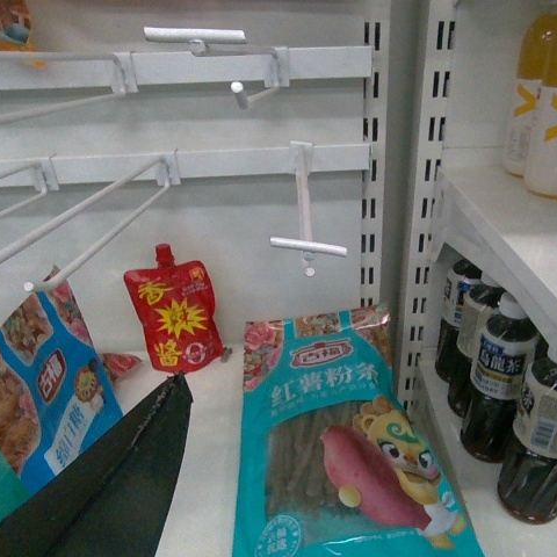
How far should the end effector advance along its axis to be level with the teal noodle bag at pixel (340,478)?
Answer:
19 cm or so.
